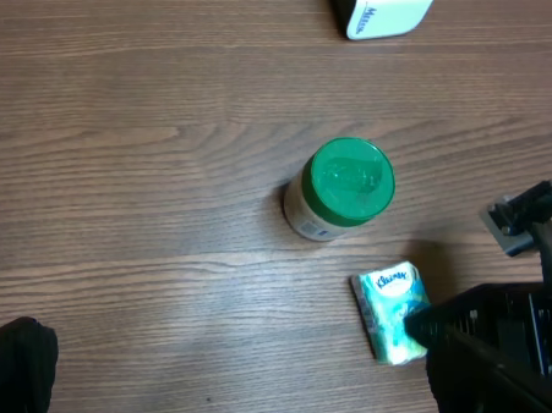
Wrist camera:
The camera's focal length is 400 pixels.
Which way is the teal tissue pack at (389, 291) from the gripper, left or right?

right

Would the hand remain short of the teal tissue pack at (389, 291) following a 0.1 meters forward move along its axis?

Yes

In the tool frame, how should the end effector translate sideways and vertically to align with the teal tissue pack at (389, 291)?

Right by 0.124 meters / down by 0.139 meters

